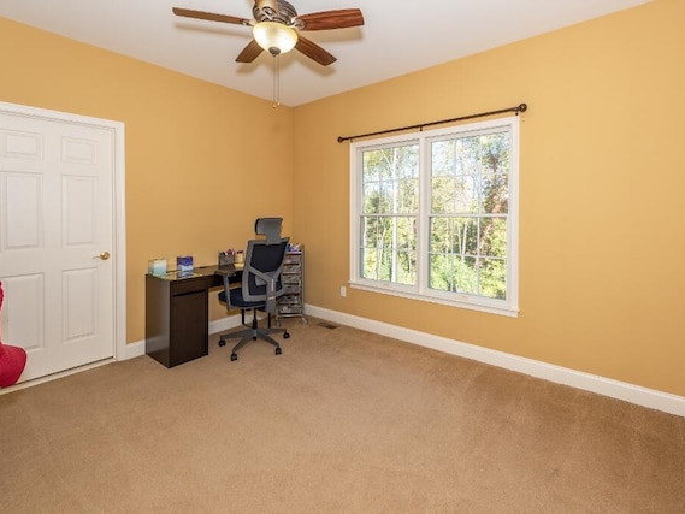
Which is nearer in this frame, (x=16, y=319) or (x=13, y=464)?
(x=13, y=464)

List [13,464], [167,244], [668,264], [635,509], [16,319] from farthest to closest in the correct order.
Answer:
[167,244] > [16,319] > [668,264] > [13,464] > [635,509]

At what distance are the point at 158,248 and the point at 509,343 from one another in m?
3.44

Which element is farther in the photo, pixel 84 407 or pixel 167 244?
pixel 167 244

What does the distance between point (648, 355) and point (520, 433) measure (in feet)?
3.81

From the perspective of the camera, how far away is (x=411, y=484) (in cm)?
186

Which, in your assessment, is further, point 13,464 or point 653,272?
point 653,272

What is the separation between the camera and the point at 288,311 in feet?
15.5

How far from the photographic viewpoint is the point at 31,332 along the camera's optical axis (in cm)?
305

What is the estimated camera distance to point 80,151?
323cm

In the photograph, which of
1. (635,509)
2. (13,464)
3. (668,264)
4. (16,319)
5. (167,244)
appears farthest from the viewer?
(167,244)

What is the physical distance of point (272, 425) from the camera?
240 centimetres

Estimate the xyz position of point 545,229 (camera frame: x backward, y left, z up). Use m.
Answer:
(-2.99, -1.65, 0.22)

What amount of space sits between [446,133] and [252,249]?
2.12 metres

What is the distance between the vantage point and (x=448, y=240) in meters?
3.65

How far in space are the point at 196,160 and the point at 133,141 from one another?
64 centimetres

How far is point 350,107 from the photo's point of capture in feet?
14.1

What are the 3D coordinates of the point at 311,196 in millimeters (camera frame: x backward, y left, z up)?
(-4840, 399, 778)

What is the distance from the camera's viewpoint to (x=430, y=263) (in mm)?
3810

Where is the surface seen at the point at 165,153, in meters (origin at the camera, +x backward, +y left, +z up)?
(-3.77, 1.76, 1.03)

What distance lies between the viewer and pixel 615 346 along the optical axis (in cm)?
270

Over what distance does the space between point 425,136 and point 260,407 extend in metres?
2.84

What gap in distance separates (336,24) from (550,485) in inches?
109
